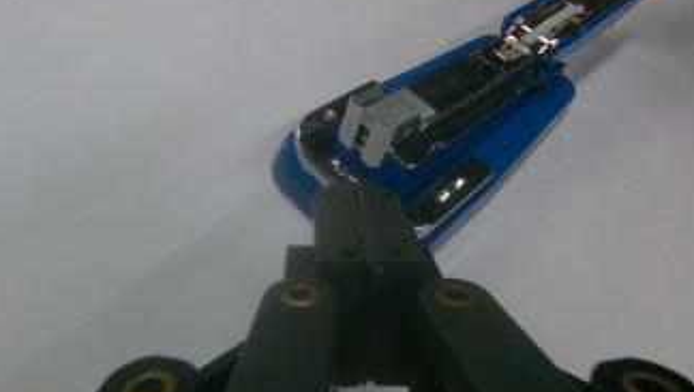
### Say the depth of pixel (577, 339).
about 14.2 cm

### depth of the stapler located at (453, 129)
about 14.6 cm

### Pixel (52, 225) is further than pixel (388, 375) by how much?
about 4.2 cm

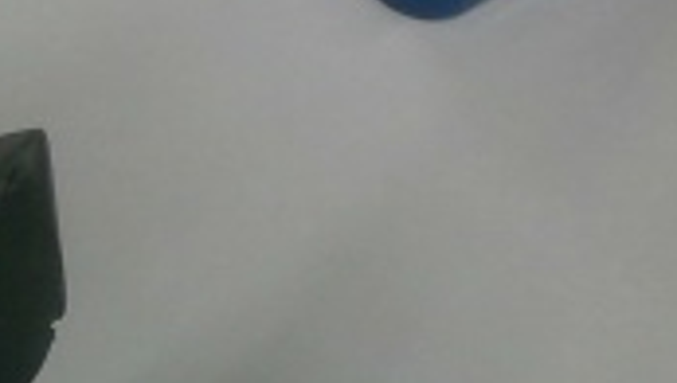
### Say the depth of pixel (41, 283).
about 9.1 cm

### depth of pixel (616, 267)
about 18.7 cm

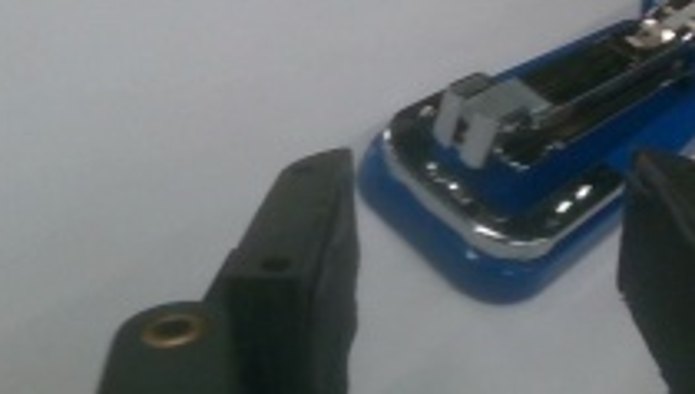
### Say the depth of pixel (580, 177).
about 17.8 cm

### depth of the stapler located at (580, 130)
about 17.8 cm

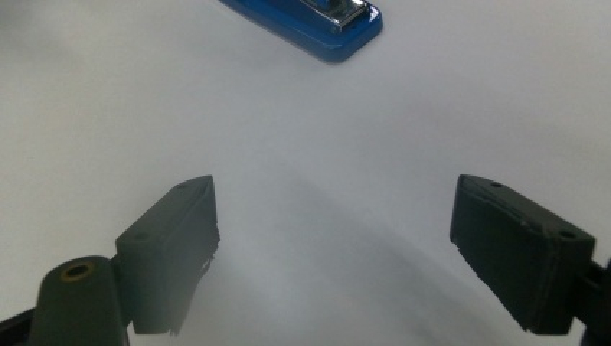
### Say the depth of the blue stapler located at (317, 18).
about 18.4 cm

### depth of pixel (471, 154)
about 14.9 cm

